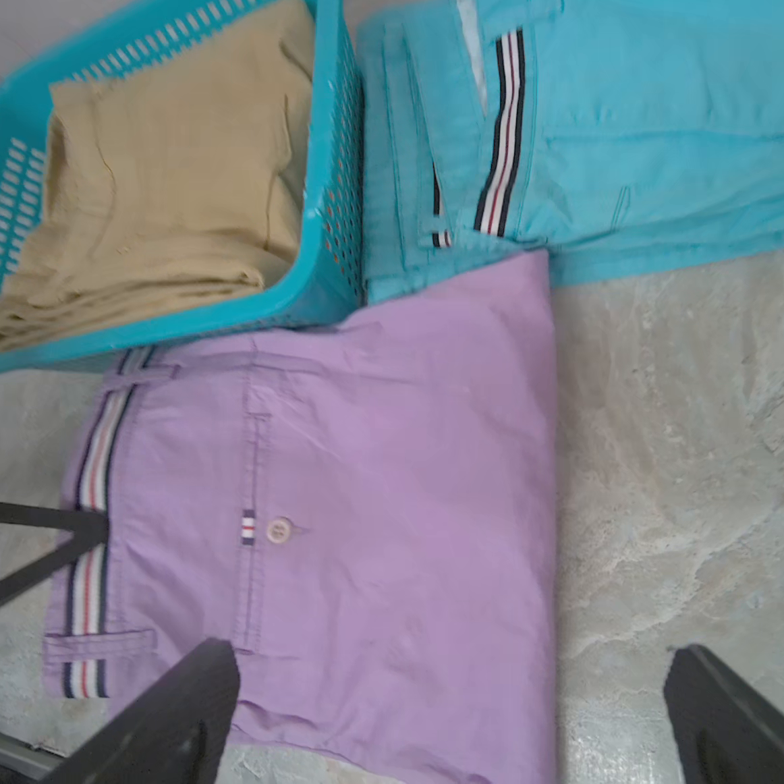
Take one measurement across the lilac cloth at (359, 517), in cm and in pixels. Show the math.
True size ~ 27.1 cm
Endpoints: (109, 517), (555, 518)
Size in the image = sqrt((555 - 109)**2 + (518 - 517)**2) = 446 px
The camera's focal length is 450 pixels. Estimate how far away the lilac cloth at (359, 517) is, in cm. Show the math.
Distance = focal length * true size / size in the image = 450 * 27.1 / 446 = 27.3 cm
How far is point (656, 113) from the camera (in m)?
0.253
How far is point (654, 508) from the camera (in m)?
0.244
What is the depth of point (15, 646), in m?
0.394
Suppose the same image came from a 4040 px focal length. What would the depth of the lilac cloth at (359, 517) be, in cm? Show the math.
Distance = focal length * true size / size in the image = 4040 * 27.1 / 446 = 245.5 cm
